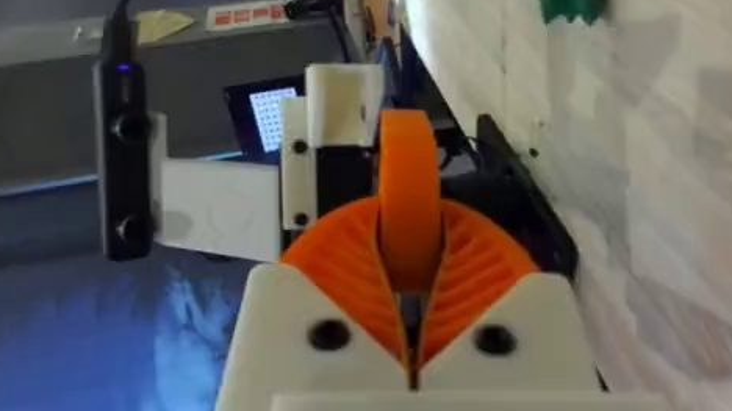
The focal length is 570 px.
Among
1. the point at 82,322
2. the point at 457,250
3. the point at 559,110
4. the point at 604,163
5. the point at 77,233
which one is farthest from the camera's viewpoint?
the point at 77,233

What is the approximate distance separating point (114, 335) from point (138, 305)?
0.17 m

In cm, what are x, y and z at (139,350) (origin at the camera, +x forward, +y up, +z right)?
(261.3, -64.1, -99.4)

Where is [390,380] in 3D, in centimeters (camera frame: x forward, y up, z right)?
(12.7, -3.8, 0.5)

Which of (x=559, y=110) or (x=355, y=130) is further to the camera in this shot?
(x=559, y=110)

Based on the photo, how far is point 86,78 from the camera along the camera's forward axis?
2.90 meters

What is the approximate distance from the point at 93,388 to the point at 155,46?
5.343ft

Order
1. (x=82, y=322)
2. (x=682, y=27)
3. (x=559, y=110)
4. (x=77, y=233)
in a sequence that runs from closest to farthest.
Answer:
1. (x=682, y=27)
2. (x=559, y=110)
3. (x=82, y=322)
4. (x=77, y=233)

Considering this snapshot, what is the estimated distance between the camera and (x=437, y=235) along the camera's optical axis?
0.573 ft

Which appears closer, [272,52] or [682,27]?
[682,27]

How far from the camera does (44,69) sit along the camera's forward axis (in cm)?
285.8

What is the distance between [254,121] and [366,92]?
69.38 inches

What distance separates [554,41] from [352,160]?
18.0 cm

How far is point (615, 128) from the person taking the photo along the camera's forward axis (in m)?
0.33

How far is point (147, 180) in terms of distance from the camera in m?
0.37

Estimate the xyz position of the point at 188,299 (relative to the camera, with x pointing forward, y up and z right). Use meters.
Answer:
(2.798, -0.445, -0.842)

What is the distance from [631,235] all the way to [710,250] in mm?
68

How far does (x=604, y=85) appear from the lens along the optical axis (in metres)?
0.33

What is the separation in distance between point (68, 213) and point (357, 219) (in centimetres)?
343.1

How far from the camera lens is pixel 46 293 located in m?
2.84

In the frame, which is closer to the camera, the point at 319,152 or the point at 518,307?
the point at 518,307

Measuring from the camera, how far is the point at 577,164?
382 millimetres

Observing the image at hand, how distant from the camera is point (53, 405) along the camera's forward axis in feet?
8.06
